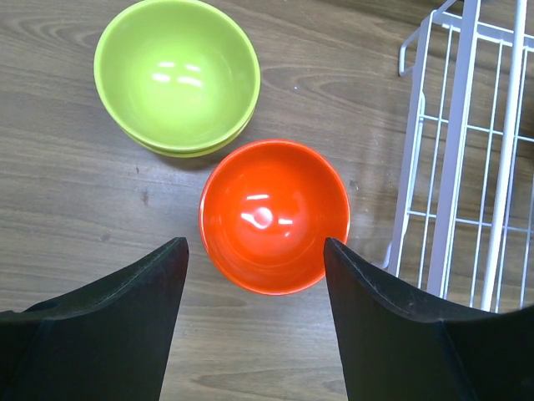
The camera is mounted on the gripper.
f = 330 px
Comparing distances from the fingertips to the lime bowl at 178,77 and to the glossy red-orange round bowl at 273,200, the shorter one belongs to the glossy red-orange round bowl.
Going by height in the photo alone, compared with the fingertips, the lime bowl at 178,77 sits higher.
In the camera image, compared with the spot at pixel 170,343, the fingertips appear higher.
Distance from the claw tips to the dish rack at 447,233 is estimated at 5 inches.
